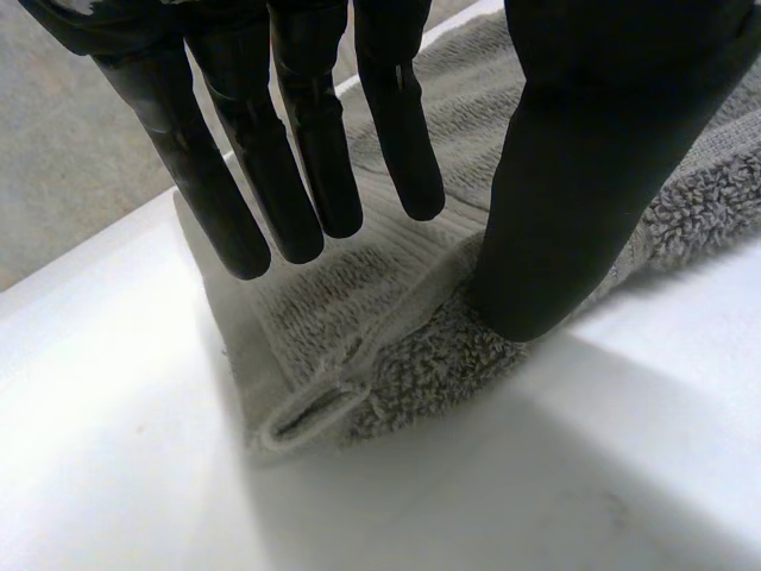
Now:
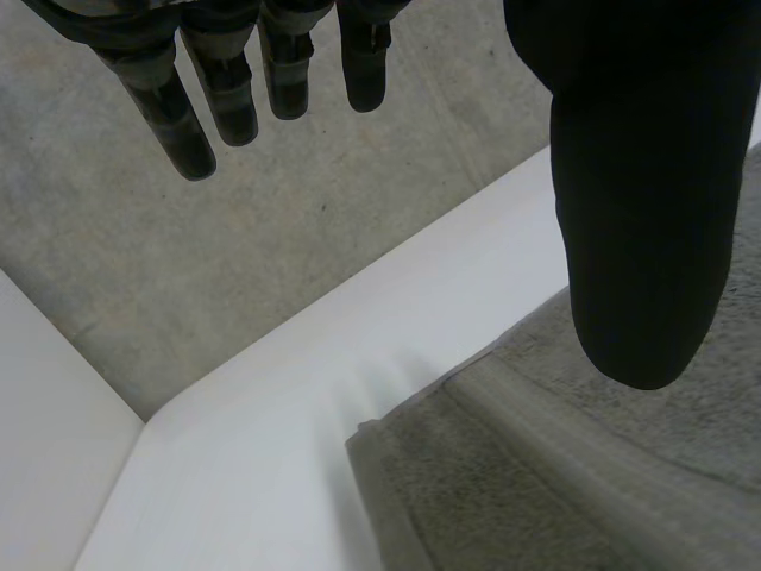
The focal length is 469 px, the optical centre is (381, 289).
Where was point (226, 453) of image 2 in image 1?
[39, 351]
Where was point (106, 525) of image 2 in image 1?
out of view
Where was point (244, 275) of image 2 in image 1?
[67, 153]
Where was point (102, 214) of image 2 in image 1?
out of view
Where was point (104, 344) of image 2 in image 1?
out of view
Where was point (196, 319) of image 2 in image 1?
[1, 207]
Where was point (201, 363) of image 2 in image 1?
[14, 264]
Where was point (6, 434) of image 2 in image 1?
out of view
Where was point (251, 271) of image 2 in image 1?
[76, 149]
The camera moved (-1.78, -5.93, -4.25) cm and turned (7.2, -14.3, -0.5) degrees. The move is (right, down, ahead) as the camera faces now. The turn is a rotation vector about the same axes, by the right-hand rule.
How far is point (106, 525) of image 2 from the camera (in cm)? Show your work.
Match in image 1: out of view, so can't triangulate
Depth ≈ 40.7 cm
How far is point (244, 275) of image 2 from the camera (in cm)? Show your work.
Match in image 1: (67, 153)
Lens distortion: small
Corrected for the turn = (67, 153) rotated by (-7.2, 14.3, 0.5) degrees = (221, 225)
Disparity in y = 225 − 275 = -50 px
Pixels from centre = 225 − 289 = -64 px
Depth = (focal length × move down − pixels from centre × move ahead) / disparity = (469 × (-5.93) − (-64) × (-4.25)) / (-50) = (-2781.17 − 272) / (-50) = -3053.17 / (-50) = 61.1 cm
